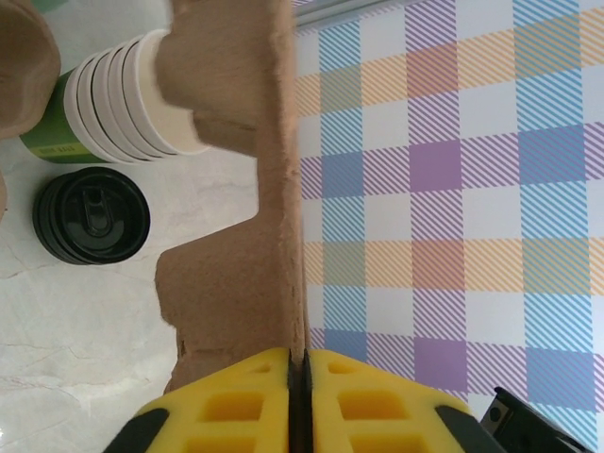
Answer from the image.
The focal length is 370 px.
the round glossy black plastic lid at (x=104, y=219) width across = 3.3 in
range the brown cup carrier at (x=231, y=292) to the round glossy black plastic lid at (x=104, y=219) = 11.3 in
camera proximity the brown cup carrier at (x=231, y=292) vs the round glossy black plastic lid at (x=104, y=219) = the brown cup carrier
